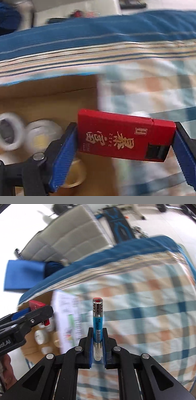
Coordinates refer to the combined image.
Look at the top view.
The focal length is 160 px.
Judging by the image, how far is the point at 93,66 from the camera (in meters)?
0.305

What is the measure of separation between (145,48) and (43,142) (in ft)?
0.854

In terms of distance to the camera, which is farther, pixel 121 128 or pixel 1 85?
pixel 1 85

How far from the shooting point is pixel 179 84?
11.87 inches

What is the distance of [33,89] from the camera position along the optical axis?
24.2 centimetres

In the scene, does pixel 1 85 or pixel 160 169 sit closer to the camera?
pixel 1 85

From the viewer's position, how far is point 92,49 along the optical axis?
304 mm

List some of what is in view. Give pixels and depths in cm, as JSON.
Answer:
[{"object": "red cigarette box", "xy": [126, 139], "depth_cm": 10.3}]

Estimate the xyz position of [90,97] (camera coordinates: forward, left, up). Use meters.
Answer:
(0.303, 0.015, 0.002)

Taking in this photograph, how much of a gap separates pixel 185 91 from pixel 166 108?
0.057 m

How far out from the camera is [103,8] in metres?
0.636

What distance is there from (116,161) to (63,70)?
0.204 meters

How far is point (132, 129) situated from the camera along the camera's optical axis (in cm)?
10.0

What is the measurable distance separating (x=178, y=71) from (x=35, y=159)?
1.031 feet

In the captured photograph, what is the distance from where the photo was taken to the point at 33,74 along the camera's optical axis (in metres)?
0.305

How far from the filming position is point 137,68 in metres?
0.304

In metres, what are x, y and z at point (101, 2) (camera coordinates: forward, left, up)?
(0.638, -0.005, 0.435)

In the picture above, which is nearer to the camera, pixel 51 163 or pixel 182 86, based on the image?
pixel 51 163
